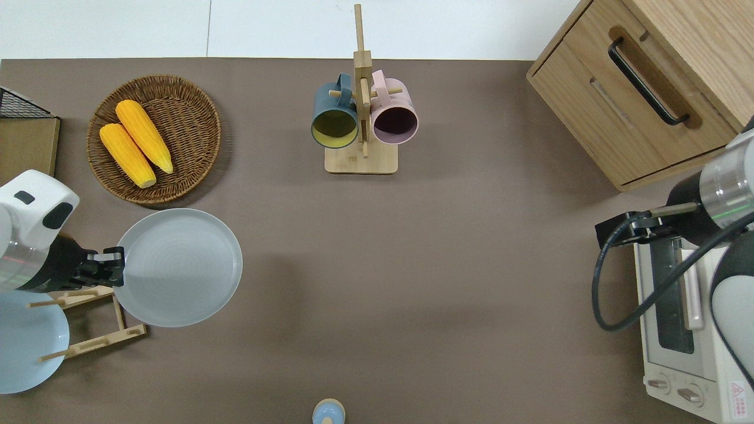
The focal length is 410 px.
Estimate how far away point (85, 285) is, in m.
0.556
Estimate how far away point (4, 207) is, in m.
0.401
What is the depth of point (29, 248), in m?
0.411
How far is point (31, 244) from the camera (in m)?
0.412
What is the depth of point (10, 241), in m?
0.392
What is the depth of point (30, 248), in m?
0.412
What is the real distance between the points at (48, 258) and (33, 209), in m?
0.060
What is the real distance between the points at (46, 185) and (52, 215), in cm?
3.6
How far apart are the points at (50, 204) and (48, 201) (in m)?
0.004
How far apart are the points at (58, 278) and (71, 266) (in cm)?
1.8
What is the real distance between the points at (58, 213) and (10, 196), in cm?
4.6
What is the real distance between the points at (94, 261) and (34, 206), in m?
0.109
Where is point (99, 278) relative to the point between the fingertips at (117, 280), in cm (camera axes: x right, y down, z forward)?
1.9, -1.3, -6.6
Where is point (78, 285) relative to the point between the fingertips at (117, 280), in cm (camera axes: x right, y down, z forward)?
-0.7, -0.4, -7.1
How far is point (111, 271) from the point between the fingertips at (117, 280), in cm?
8.3
